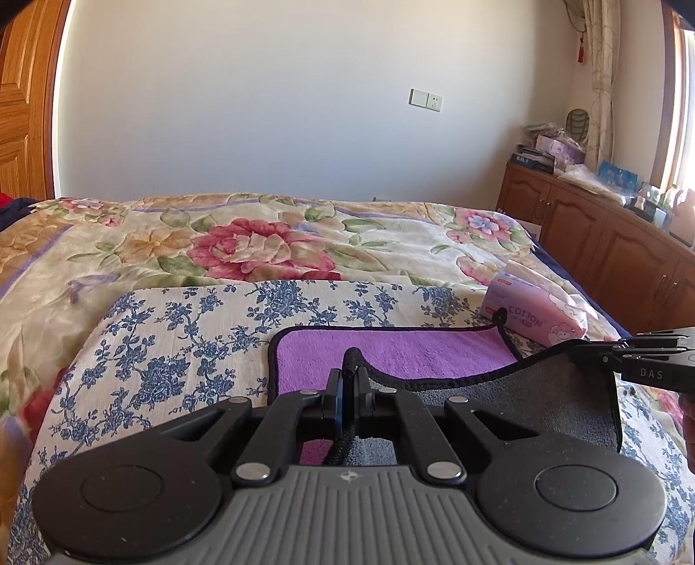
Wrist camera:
depth of the surface at <505, 252> (centimeters):
73.9
the surface at <117, 250> camera depth (centimeters):
46.1
the surface at <514, 94> z-depth (centimeters):
133.5
nearer item, the surface at <576, 179> vs the surface at <398, 228>:
surface at <398, 228>
closer: the surface at <348, 162> or the surface at <474, 350>:
surface at <474, 350>
